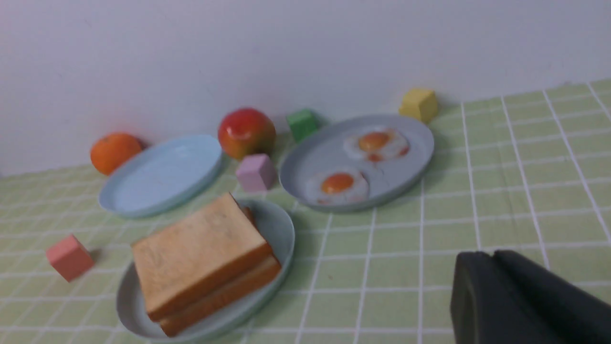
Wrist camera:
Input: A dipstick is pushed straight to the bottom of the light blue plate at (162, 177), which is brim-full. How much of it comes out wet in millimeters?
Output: 17 mm
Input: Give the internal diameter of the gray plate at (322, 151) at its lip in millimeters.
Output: 178 mm
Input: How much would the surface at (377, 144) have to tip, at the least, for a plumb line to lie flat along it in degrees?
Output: 84°
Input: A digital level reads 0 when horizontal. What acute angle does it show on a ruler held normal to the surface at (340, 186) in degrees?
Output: 82°
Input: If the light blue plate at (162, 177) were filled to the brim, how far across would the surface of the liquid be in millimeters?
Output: 176 mm
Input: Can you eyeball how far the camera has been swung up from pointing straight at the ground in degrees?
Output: 58°
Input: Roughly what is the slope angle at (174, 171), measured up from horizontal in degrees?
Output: 0°
